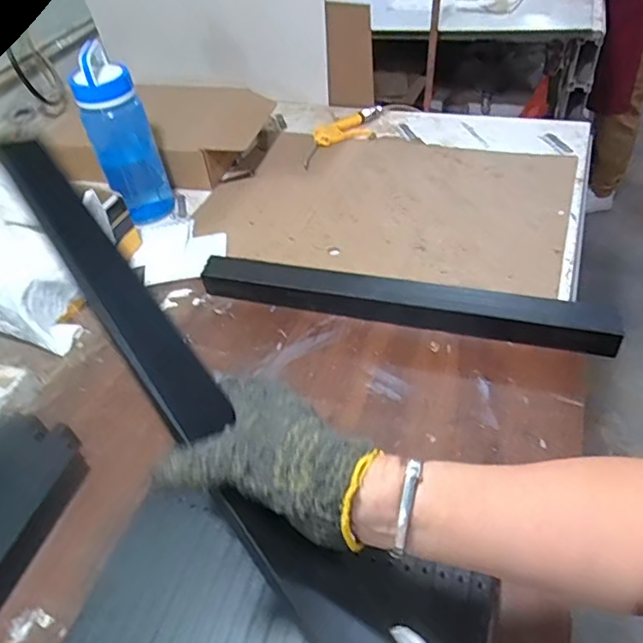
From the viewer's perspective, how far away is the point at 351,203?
98.3 centimetres

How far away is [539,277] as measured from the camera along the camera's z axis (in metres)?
0.807

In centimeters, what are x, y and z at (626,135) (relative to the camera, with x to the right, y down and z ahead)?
(126.9, -77.4, 228.1)

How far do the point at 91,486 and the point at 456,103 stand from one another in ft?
6.911

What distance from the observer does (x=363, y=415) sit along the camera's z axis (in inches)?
25.50

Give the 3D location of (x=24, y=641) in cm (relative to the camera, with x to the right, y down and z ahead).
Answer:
(-27.6, 29.7, 50.8)

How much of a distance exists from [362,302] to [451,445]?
0.231 meters

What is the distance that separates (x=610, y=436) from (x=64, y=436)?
4.829ft

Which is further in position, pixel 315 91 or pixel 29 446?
pixel 315 91

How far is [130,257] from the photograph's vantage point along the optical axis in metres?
0.919

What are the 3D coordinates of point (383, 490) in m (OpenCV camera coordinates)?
(0.034, 0.093, 0.301)

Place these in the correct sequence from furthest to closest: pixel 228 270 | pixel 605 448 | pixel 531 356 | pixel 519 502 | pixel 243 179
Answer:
pixel 605 448 → pixel 243 179 → pixel 228 270 → pixel 531 356 → pixel 519 502

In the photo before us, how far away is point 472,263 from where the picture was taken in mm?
841

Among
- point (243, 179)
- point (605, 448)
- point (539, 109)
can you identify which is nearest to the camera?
point (243, 179)

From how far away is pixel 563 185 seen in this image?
99.8 centimetres

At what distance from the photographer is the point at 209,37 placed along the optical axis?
133.4 centimetres

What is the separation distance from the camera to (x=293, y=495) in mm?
298

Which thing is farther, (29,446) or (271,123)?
(271,123)

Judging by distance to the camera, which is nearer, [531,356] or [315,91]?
[531,356]

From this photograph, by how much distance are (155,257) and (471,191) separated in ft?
1.838

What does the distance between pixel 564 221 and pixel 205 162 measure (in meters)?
0.648

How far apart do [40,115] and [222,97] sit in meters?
0.524

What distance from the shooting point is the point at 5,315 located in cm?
74.6
